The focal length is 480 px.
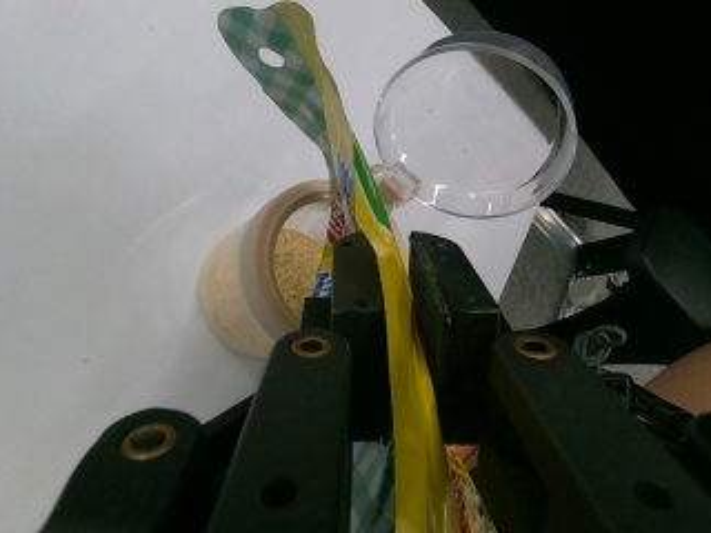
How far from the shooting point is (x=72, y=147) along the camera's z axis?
0.252m

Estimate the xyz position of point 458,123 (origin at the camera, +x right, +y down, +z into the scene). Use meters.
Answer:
(0.043, -0.060, 0.202)

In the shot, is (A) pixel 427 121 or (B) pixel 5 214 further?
(B) pixel 5 214

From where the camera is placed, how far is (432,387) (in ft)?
0.284

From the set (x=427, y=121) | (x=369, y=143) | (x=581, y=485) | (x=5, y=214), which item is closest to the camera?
(x=581, y=485)

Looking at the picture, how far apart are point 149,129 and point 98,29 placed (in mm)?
63

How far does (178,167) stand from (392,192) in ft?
0.432

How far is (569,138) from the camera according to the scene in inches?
7.08

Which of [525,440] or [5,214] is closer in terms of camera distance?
[525,440]

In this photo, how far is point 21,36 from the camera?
248 mm

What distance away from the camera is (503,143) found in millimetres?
199

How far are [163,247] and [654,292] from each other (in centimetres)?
36.2

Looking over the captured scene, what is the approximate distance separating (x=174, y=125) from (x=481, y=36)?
7.40 inches

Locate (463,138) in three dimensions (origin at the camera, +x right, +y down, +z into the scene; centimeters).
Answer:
(4.5, -5.4, 20.5)

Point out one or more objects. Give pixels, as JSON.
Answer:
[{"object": "small round clear plastic jar", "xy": [256, 272]}]

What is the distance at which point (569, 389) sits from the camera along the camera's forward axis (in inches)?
2.53

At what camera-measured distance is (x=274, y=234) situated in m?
0.202

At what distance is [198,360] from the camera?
267mm
